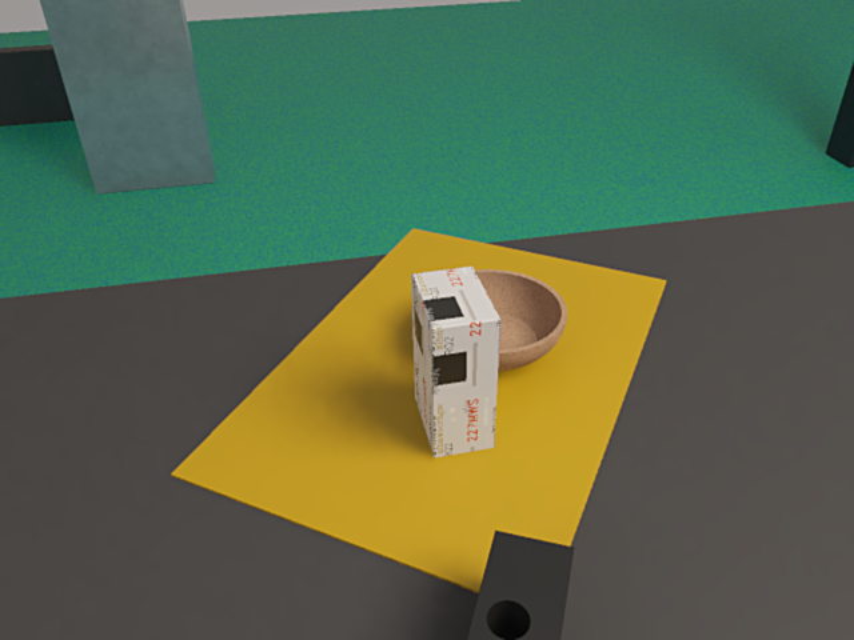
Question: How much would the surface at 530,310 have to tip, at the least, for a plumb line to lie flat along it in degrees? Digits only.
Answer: 40

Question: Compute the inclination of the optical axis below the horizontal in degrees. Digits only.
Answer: 35

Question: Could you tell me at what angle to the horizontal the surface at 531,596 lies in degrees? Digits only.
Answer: 0

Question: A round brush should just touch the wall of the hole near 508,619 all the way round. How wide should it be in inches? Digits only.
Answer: 0.8

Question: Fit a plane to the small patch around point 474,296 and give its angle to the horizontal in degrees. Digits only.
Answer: 0

